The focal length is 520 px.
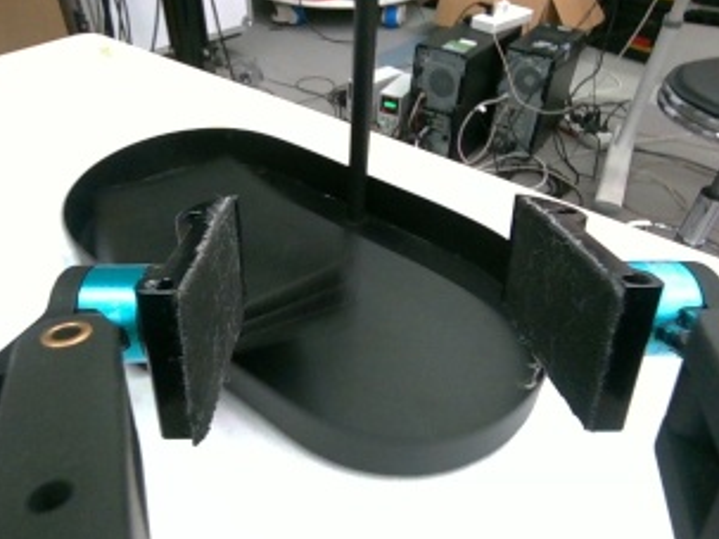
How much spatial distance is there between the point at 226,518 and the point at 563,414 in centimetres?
15.2

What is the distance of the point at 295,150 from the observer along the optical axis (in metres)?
0.348

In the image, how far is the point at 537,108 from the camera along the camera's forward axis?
5.112 ft

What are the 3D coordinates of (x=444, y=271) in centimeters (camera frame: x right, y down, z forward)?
(4.9, 0.1, 30.4)

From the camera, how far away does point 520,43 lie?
155.0 cm

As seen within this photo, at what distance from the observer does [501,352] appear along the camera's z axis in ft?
0.863

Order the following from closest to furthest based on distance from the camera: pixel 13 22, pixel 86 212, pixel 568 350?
pixel 568 350
pixel 86 212
pixel 13 22

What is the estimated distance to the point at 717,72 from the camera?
0.892 metres

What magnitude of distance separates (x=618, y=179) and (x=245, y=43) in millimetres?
1749

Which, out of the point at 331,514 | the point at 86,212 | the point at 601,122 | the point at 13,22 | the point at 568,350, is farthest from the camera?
the point at 601,122

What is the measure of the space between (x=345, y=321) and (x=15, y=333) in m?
0.170

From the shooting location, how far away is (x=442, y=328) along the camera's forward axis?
10.76 inches

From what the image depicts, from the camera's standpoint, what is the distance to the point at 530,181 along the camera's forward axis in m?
1.579

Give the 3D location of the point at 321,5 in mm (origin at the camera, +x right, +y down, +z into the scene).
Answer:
(-186, -1288, 2488)

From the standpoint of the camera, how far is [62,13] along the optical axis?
1.575m

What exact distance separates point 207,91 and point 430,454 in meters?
0.415

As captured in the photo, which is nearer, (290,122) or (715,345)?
(715,345)

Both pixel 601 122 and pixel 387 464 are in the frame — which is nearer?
pixel 387 464

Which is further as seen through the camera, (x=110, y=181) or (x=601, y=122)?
(x=601, y=122)

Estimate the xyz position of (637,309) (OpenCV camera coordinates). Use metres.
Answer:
(0.040, 0.006, 0.076)

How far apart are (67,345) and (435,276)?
0.814 ft

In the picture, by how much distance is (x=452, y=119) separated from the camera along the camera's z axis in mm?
1532

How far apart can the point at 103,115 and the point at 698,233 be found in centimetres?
107.0
